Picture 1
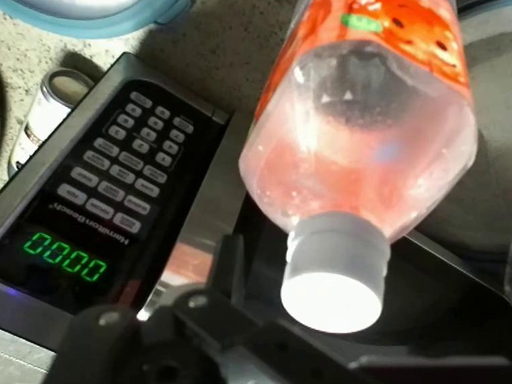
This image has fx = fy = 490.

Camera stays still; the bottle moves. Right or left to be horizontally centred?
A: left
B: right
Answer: A: left
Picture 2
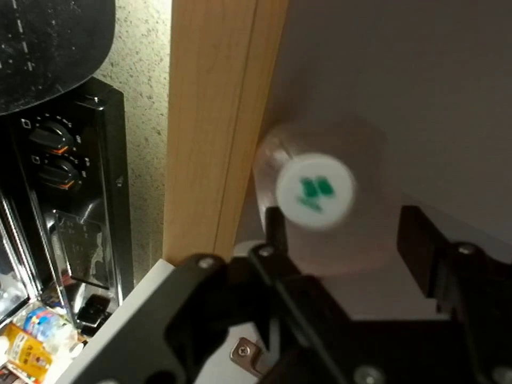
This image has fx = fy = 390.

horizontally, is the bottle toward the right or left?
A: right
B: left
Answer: B: left
